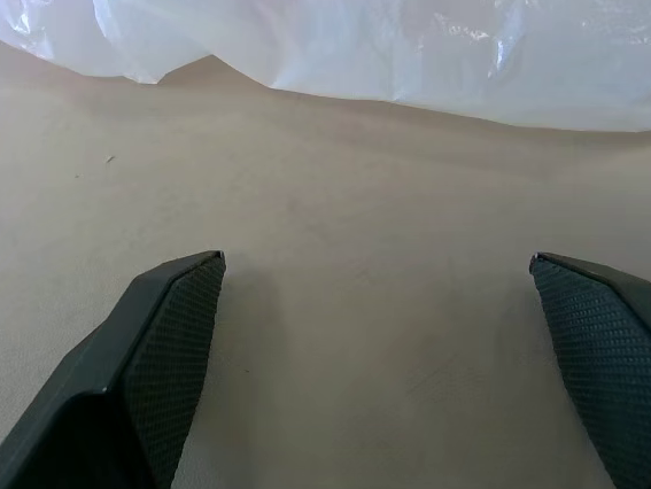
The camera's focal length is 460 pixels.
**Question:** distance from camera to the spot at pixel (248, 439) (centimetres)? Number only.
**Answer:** 9

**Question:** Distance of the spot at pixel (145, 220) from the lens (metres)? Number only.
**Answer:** 0.12

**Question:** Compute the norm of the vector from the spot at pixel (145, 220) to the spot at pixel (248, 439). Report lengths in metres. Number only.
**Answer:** 0.07

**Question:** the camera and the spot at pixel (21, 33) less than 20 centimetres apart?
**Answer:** yes

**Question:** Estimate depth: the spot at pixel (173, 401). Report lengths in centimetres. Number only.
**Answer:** 7

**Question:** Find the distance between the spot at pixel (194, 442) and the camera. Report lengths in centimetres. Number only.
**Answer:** 9

